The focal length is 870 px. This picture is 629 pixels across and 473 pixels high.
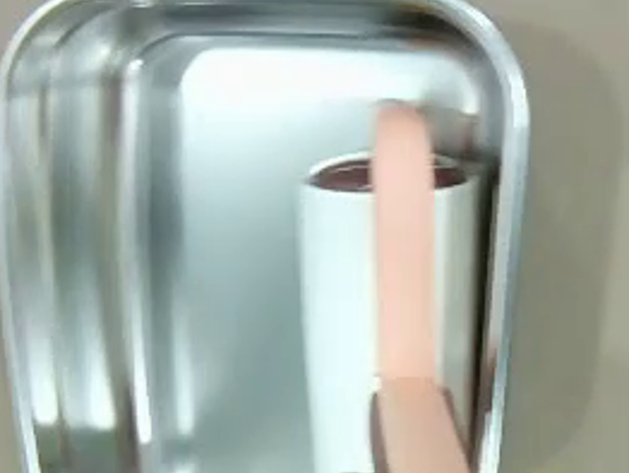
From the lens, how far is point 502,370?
0.639 feet

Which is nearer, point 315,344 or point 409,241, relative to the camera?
point 409,241

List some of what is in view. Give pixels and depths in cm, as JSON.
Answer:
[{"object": "roller", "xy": [392, 274], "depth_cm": 18.7}]

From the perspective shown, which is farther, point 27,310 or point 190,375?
point 190,375

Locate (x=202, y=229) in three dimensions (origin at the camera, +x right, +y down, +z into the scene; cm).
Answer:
(-3.4, -0.2, 26.2)

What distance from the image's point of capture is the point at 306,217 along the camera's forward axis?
0.689 ft

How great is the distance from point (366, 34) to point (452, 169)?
0.050 meters

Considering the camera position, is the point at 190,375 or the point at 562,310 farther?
the point at 190,375

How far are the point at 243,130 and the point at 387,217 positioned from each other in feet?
0.260

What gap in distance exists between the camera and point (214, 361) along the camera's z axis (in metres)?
0.270

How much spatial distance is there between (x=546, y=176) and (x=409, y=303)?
0.072 metres

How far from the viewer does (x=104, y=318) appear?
0.262 m

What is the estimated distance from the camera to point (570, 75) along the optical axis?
0.744 ft

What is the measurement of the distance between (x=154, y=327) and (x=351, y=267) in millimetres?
94

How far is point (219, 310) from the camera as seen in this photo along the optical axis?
26.6cm

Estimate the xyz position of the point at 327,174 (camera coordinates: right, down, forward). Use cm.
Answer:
(0.3, -1.5, 21.6)

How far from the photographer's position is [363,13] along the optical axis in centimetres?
21.3

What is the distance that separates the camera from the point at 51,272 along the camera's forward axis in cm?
23.6
